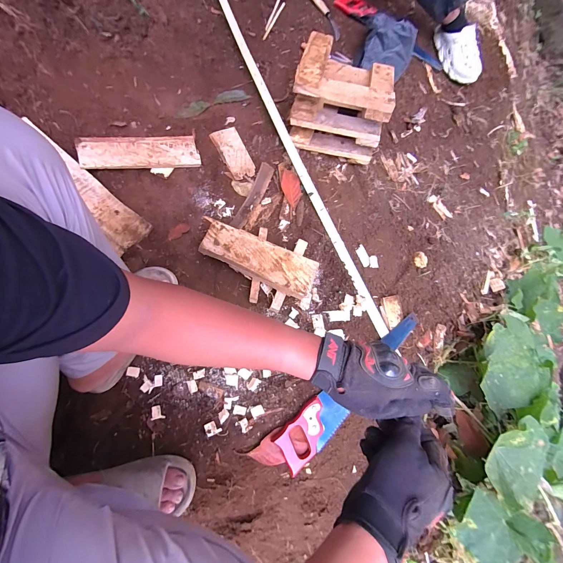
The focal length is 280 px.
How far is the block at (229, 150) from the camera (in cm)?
80.1
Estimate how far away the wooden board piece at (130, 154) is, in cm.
74.0
